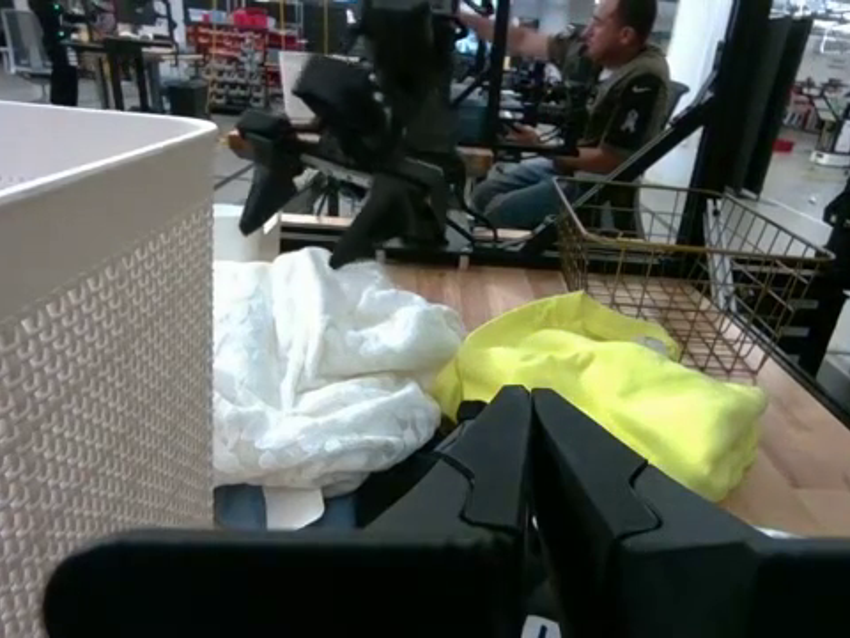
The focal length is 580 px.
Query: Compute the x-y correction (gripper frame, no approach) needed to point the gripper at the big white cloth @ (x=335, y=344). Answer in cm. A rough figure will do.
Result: 11cm left, 9cm down
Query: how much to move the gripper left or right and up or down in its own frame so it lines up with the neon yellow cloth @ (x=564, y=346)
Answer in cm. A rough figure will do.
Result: 5cm right, 10cm down
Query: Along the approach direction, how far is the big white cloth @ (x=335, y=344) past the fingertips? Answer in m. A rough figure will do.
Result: 0.26m
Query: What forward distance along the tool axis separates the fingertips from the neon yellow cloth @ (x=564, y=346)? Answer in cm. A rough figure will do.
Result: 29cm
